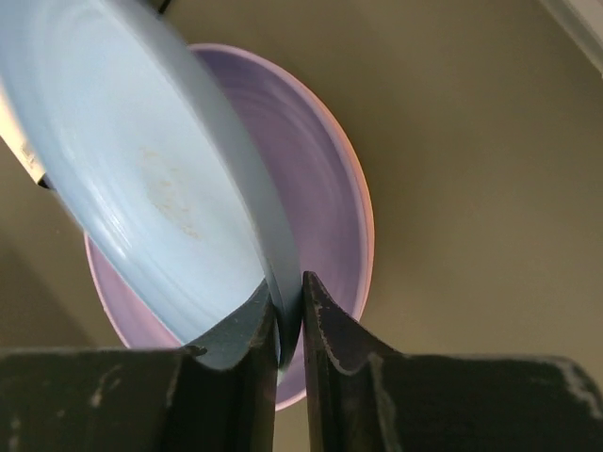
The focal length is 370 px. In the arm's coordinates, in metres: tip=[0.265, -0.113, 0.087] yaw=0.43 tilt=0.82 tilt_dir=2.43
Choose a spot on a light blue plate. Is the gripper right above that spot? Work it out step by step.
Light blue plate: at (143, 146)
Where the gripper would land: (334, 253)
Offset right in the image ~ -0.065 m
Offset up in the image ~ 0.053 m
Image right, in the arm's axes = (cos(yaw), sin(yaw)) = (cos(0.43), sin(0.43)) = (0.909, 0.417)
Image up, in the arm's axes = (-sin(yaw), cos(yaw)) = (-0.417, 0.909)
Move = offset right * image right + offset up * image up = -0.065 * (0.909, 0.417) + 0.053 * (-0.417, 0.909) = (-0.081, 0.021) m
Target = tip + move = (0.265, -0.113) + (-0.081, 0.021) = (0.184, -0.092) m
Length of the move = sqrt((-0.081)**2 + 0.021**2) = 0.084 m
Lined up (within 0.02 m)? 0.084 >= 0.02, so no
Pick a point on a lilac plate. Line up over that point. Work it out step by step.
Lilac plate: at (308, 157)
Where the gripper would land: (334, 253)
Offset right in the image ~ -0.016 m
Offset up in the image ~ 0.051 m
Image right, in the arm's axes = (cos(yaw), sin(yaw)) = (cos(0.43), sin(0.43)) = (0.909, 0.417)
Image up, in the arm's axes = (-sin(yaw), cos(yaw)) = (-0.417, 0.909)
Move = offset right * image right + offset up * image up = -0.016 * (0.909, 0.417) + 0.051 * (-0.417, 0.909) = (-0.036, 0.040) m
Target = tip + move = (0.265, -0.113) + (-0.036, 0.040) = (0.229, -0.073) m
Length of the move = sqrt((-0.036)**2 + 0.040**2) = 0.054 m
Lined up already (within 0.02 m)? 0.054 >= 0.02, so no
